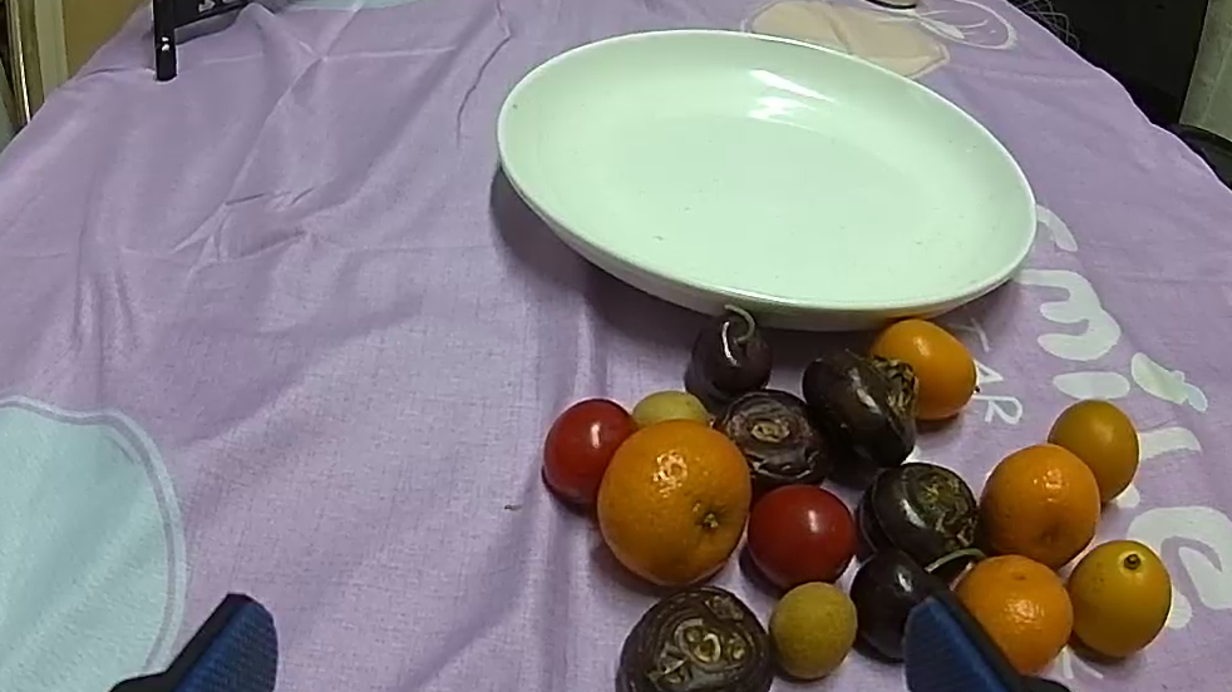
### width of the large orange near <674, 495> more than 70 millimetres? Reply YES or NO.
NO

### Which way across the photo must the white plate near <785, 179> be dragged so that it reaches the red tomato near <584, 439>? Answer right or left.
Left

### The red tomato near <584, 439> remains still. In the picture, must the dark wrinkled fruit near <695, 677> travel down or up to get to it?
Up

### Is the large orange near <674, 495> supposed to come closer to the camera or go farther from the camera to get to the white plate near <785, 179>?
Farther

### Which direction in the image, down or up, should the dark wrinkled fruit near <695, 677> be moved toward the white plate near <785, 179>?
Up

